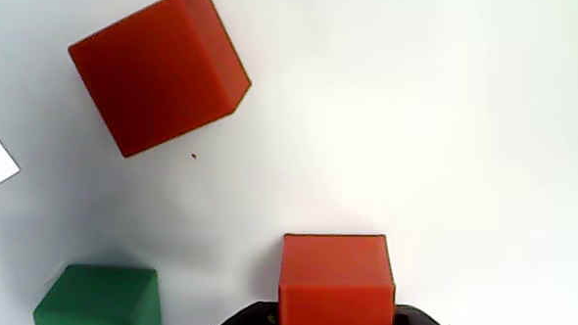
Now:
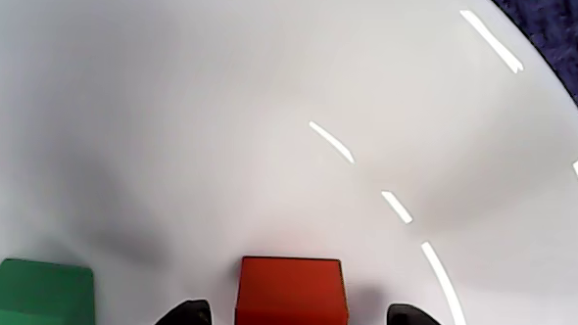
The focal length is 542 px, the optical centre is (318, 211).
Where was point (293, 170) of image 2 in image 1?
out of view
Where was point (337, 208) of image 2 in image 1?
out of view
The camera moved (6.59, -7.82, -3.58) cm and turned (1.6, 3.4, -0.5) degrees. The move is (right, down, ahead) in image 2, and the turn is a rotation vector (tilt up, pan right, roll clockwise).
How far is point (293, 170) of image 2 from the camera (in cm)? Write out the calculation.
Match in image 1: out of view, so can't triangulate
Depth ≈ 10.7 cm
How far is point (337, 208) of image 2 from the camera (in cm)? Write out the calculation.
Match in image 1: out of view, so can't triangulate
Depth ≈ 11.0 cm
